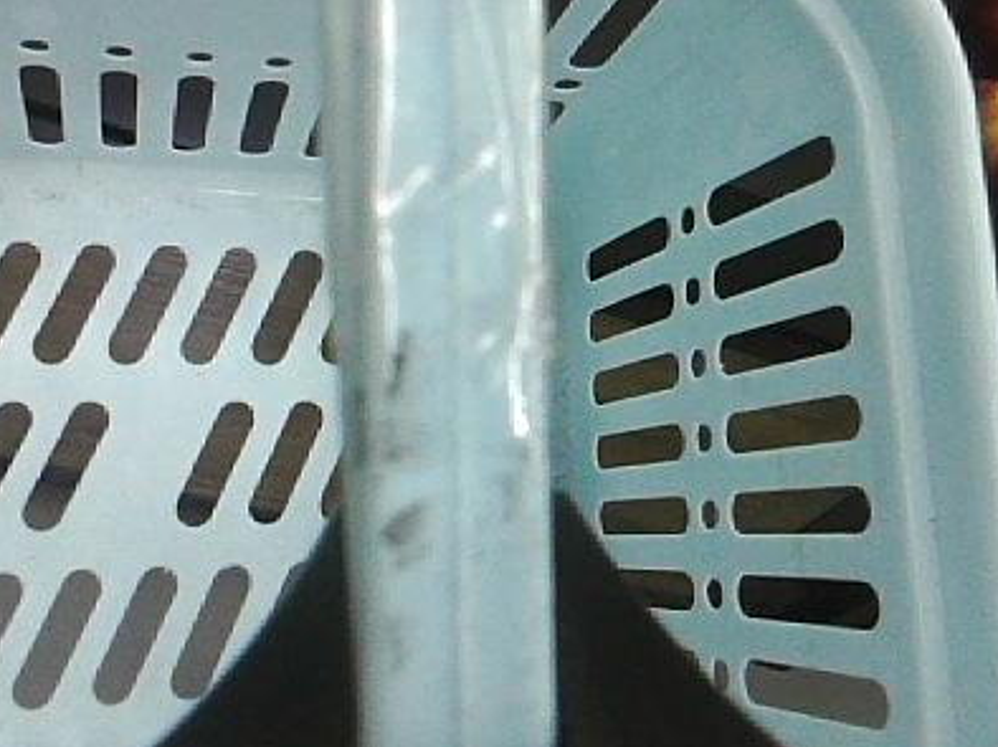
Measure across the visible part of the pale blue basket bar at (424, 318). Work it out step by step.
Actual size ≈ 1.4 cm
Opposite edges: (331, 321), (547, 315)
Apparent size = √((547 - 331)² + (321 - 315)²) = 216 px
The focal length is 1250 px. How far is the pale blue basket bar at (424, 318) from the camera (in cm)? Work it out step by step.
Depth = focal length × actual size / apparent size = 1250 × 1.4 / 216 = 8.1 cm
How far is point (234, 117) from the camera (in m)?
0.296
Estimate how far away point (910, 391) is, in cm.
21.9
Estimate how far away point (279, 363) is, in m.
0.322
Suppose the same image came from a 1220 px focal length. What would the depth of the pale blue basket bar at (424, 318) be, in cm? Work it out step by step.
Depth = focal length × actual size / apparent size = 1220 × 1.4 / 216 = 7.9 cm
